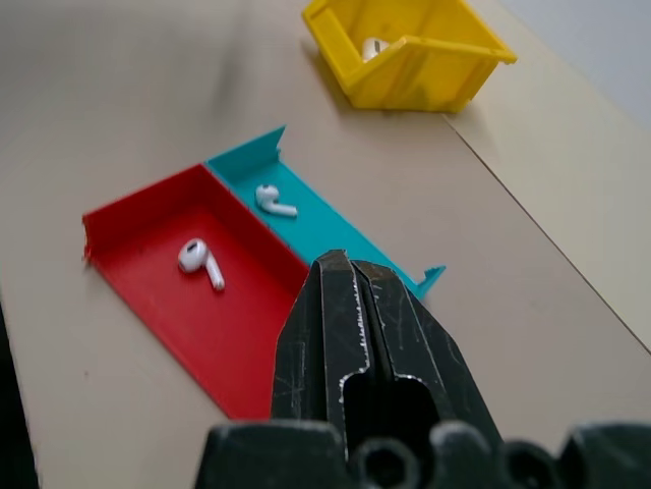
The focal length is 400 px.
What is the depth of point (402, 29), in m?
0.447
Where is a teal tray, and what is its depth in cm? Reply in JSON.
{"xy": [319, 229], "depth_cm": 27.7}
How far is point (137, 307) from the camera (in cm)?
20.6
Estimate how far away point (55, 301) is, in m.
0.196
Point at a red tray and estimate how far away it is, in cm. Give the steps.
Position in the image: (220, 333)
Edges: (156, 334), (270, 231)
Span in the image = sqrt((270 - 156)^2 + (334 - 231)^2) = 154 px
Real span: about 7.9 cm
Distance from the camera = focal length * real span / span in the image = 400 * 7.9 / 154 = 20.5 cm
